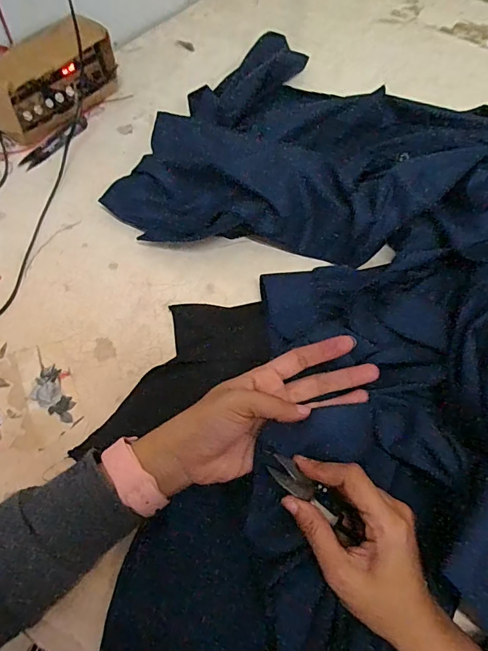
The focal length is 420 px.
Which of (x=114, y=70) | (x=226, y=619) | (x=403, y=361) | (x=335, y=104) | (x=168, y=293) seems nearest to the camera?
(x=226, y=619)

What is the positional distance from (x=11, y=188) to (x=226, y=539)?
19.01 inches

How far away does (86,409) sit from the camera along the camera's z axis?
38.5cm

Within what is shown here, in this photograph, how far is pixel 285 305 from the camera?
42.9 cm

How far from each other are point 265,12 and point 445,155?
1.670 feet

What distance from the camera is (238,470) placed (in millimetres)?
307

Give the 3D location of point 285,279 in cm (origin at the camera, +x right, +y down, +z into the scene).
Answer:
(4.3, -4.5, 44.2)

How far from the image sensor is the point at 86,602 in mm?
303

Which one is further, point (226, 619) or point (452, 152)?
point (452, 152)

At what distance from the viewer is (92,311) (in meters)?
0.445

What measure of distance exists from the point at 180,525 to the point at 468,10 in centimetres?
99.0

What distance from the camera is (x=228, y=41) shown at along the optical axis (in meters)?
0.731

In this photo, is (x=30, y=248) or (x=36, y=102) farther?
(x=36, y=102)

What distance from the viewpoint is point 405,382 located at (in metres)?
0.362

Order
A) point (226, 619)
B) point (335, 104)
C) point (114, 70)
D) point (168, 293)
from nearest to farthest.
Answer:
point (226, 619)
point (168, 293)
point (335, 104)
point (114, 70)

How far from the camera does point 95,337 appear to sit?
1.401 ft

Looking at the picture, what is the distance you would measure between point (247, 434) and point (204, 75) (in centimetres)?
59.7

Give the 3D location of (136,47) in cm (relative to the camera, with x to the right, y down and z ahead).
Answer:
(-17.2, -44.3, 70.9)

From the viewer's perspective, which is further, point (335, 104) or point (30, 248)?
point (335, 104)

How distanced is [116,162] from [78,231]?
0.413 feet

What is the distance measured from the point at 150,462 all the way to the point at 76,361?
0.163 meters

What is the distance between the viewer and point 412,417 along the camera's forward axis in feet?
1.147

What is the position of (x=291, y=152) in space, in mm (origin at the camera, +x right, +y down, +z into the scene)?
(55, -199, 505)
